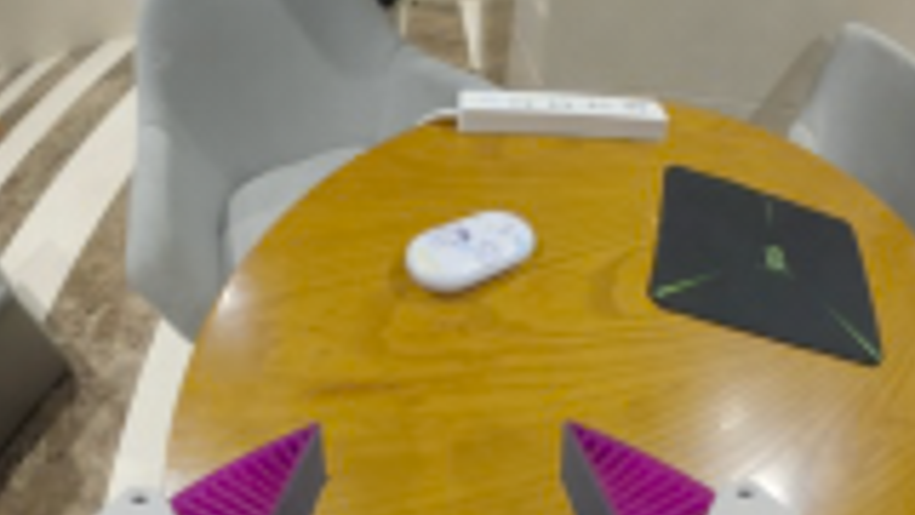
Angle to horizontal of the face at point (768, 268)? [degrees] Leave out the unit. 1
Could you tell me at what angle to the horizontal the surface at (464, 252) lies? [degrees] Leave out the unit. 9
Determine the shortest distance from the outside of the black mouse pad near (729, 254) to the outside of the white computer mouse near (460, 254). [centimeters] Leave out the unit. 9.7
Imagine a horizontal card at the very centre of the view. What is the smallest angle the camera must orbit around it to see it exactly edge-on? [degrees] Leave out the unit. 46
